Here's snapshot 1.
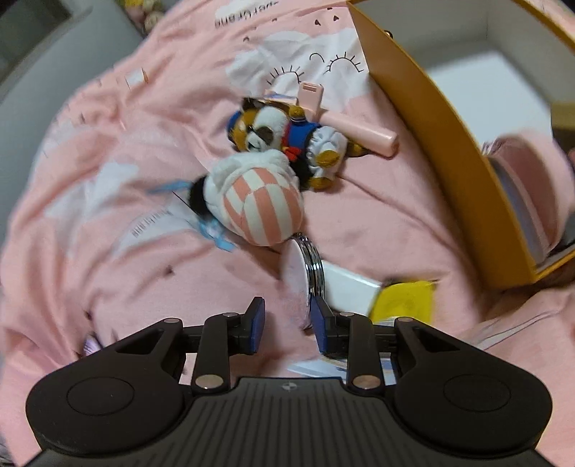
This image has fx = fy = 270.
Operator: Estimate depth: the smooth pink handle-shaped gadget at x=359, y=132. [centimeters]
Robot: ~25.0 centimetres
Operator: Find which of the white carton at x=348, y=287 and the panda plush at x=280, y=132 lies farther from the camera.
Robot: the panda plush
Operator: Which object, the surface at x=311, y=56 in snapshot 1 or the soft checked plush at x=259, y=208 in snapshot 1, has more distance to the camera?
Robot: the surface at x=311, y=56 in snapshot 1
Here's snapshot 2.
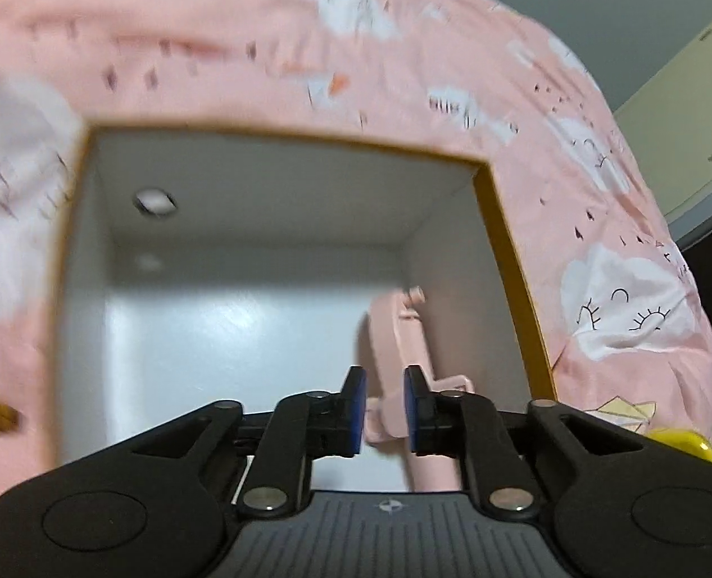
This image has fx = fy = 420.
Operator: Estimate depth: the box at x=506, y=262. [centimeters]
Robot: ~21.8 centimetres
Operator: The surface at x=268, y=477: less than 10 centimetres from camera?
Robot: yep
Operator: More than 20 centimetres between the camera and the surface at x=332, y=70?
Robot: yep
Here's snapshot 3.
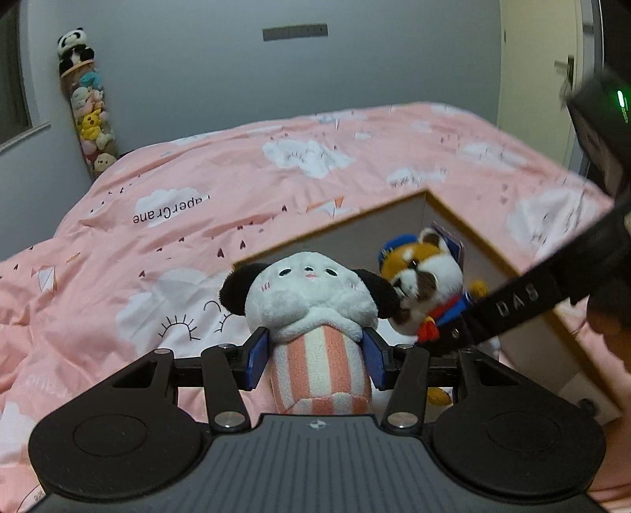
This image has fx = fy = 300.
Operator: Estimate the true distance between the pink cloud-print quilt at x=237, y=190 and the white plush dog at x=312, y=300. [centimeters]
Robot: ~48.7 centimetres
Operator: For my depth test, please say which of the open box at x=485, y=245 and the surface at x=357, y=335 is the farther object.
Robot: the open box at x=485, y=245
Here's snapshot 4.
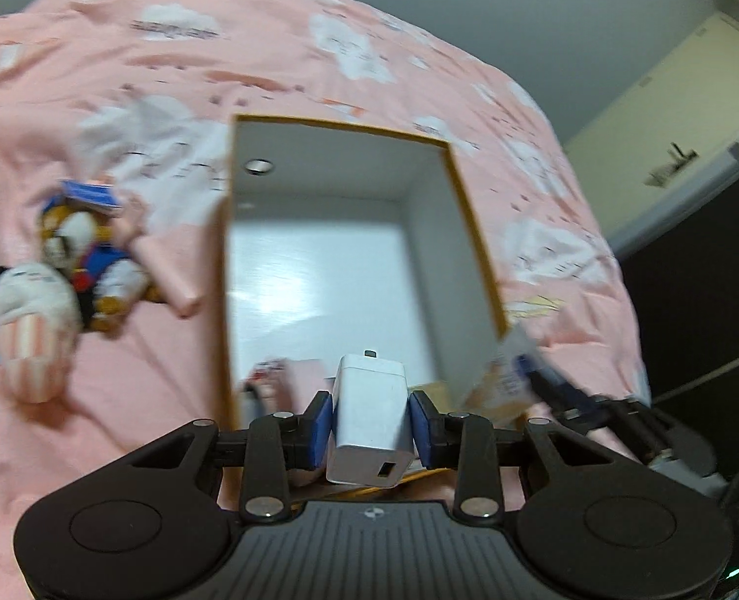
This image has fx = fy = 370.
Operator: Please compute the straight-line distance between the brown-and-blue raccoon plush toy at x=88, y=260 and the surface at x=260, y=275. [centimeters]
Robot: ~16.5 centimetres
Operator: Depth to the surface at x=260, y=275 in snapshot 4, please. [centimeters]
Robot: ~34.4 centimetres
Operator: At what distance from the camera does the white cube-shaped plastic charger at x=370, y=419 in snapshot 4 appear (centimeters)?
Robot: ~13.1 centimetres
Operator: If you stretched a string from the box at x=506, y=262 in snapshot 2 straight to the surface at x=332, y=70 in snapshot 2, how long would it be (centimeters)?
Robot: ~33.3 centimetres
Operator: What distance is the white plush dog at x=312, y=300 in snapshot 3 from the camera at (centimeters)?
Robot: ~14.8 centimetres
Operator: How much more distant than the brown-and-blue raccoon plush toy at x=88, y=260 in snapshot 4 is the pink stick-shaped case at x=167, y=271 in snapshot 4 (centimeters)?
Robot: ~5.8 centimetres
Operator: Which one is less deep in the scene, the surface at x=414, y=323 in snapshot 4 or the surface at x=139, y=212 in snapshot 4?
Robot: the surface at x=139, y=212 in snapshot 4
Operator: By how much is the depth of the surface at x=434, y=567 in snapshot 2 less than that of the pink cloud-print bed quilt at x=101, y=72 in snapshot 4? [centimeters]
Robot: 26.2 centimetres
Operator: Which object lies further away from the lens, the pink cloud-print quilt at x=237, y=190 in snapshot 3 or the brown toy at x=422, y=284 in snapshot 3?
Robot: the pink cloud-print quilt
